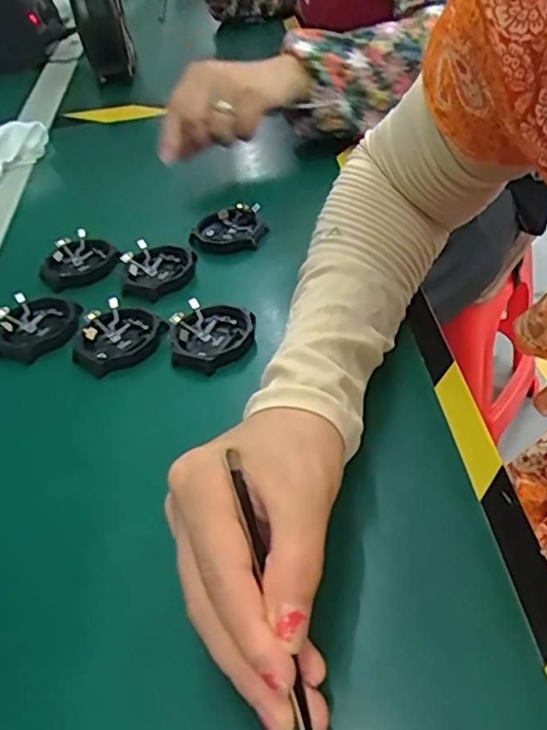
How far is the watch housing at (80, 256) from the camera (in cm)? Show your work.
Edge pixels: (85, 230), (50, 288)
Real size: about 4.8 cm
Size in pixels = sqrt((85 - 50)^2 + (288 - 230)^2) = 68 px
Focal length: about 630 px
Depth = focal length * real size / size in pixels = 630 * 4.8 / 68 = 44.5 cm
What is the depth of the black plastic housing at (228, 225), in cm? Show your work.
Edge pixels: (190, 244), (260, 217)
Real size: about 5.5 cm
Size in pixels = sqrt((260 - 190)^2 + (244 - 217)^2) = 75 px
Depth = focal length * real size / size in pixels = 630 * 5.5 / 75 = 46.2 cm
